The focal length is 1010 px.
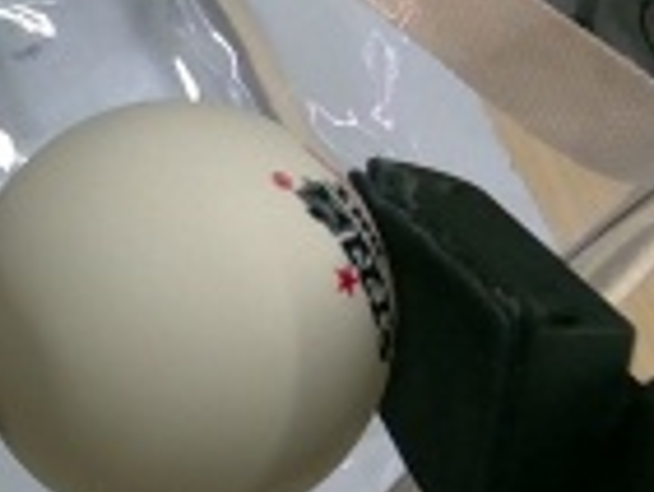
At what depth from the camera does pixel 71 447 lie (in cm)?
8.1

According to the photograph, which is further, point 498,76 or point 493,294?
point 498,76

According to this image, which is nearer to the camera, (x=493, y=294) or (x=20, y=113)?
(x=493, y=294)

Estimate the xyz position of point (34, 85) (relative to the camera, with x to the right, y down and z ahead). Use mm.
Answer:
(-100, -55, 335)

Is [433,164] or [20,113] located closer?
[20,113]

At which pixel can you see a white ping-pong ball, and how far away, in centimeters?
(169, 308), 7.8 centimeters

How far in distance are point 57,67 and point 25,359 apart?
0.922 feet

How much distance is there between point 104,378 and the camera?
0.078 metres

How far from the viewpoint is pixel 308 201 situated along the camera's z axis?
0.287 feet

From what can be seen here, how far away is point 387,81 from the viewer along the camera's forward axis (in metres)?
0.418

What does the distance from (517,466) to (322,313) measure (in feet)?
0.058

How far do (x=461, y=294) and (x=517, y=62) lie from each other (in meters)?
0.166

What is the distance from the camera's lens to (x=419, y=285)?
0.089 meters

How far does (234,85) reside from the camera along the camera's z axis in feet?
1.249

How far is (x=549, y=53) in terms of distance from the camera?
23.5 centimetres

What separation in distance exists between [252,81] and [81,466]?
313mm

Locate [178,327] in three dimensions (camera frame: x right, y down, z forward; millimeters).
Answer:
(-11, 6, 78)

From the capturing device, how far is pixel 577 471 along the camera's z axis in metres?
0.080
